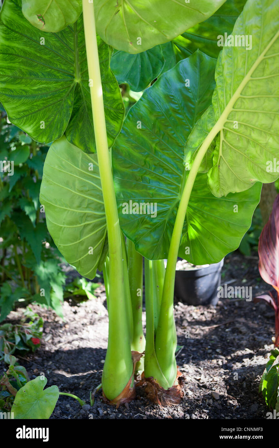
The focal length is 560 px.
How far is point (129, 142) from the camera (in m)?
1.681
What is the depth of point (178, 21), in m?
1.351
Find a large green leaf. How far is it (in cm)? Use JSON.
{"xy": [168, 174], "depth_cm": 172.3}
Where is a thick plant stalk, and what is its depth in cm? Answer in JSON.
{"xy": [169, 275], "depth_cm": 161.2}
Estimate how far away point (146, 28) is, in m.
1.380
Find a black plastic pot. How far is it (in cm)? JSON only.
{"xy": [198, 285], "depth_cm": 259.0}
